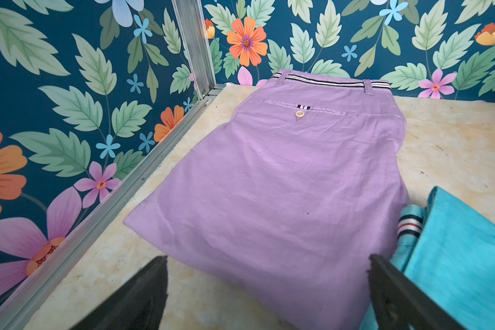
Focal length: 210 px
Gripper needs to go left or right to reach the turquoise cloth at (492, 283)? right
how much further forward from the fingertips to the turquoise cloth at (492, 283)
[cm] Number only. 2.5
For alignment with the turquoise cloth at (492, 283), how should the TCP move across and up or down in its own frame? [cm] 15.0 to the right and 5.5 down
